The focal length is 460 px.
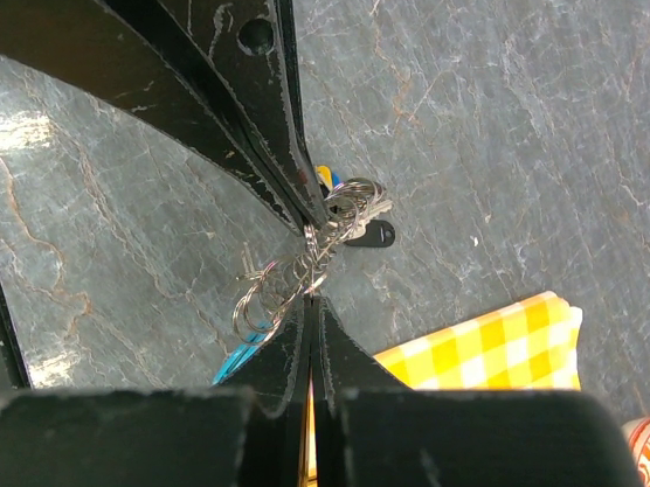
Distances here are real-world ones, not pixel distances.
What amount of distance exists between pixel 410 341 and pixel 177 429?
1.164ft

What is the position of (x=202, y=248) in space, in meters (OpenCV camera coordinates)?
(-0.082, 0.003, 0.306)

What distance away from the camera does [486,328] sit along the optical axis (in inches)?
15.58

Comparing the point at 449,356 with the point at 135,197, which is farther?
the point at 449,356

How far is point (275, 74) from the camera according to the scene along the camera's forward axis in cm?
10.2

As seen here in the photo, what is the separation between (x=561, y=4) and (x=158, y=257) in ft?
1.50

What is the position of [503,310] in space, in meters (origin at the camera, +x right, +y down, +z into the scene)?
(0.159, 0.059, 0.409)

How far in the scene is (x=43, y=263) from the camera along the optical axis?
0.27 meters

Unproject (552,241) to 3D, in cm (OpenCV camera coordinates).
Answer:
(22.2, -0.2, 44.8)

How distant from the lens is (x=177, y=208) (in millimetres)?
299

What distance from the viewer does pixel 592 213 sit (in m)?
0.47

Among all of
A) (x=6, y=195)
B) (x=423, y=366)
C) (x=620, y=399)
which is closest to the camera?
(x=6, y=195)

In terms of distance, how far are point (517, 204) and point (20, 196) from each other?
15.51 inches

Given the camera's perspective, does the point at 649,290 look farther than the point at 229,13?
Yes

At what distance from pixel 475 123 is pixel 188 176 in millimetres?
255

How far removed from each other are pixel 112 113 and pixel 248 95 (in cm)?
21.7

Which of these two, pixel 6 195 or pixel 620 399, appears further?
pixel 620 399

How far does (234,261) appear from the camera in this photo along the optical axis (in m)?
0.32

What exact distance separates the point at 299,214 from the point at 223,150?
0.04 m

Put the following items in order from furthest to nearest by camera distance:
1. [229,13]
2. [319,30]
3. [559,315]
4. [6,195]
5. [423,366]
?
[559,315], [423,366], [319,30], [6,195], [229,13]

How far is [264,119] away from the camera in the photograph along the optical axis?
11.3 cm

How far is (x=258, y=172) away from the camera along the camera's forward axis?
127 millimetres

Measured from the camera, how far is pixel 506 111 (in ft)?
1.39
